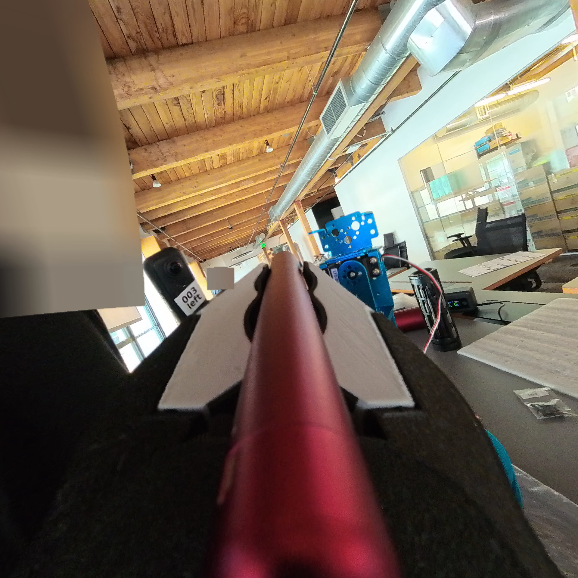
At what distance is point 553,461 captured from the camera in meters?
0.267

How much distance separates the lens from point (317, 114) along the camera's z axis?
3687mm

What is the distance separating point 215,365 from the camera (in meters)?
0.073

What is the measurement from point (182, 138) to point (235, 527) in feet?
13.268

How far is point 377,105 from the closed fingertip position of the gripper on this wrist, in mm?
4249

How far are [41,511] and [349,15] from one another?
9.206 ft

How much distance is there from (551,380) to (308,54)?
3183mm

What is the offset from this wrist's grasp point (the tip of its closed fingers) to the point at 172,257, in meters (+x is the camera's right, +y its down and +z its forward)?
(-0.135, -0.021, 0.129)

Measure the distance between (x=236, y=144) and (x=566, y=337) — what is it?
12.687ft

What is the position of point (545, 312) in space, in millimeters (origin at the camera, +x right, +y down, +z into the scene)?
(536, 50, 508)

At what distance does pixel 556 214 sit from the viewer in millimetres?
3242

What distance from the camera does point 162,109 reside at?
2.698 m

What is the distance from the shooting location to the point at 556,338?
16.91 inches

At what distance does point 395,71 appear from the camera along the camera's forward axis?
2.487 metres

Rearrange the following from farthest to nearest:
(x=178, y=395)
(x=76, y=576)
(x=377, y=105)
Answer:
(x=377, y=105) > (x=178, y=395) > (x=76, y=576)

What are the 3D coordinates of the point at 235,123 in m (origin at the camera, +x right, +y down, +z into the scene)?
(-0.751, -2.313, 3.391)

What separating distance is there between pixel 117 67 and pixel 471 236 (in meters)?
4.825

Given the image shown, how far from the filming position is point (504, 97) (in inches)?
128.11

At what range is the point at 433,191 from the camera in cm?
472.5

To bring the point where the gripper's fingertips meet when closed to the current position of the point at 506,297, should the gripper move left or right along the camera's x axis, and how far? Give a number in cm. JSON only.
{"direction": "right", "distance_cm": 57.9}

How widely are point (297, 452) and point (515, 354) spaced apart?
0.566m

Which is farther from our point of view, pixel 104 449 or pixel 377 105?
pixel 377 105

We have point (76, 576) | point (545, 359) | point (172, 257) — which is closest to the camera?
point (76, 576)

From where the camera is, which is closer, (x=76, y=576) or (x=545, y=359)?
(x=76, y=576)

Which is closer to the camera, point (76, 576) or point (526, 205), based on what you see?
point (76, 576)

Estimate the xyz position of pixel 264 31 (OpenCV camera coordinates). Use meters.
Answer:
(-0.233, -2.415, 2.273)

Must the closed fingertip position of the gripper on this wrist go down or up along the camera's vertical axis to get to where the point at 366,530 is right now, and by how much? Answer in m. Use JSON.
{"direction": "down", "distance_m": 0.055}
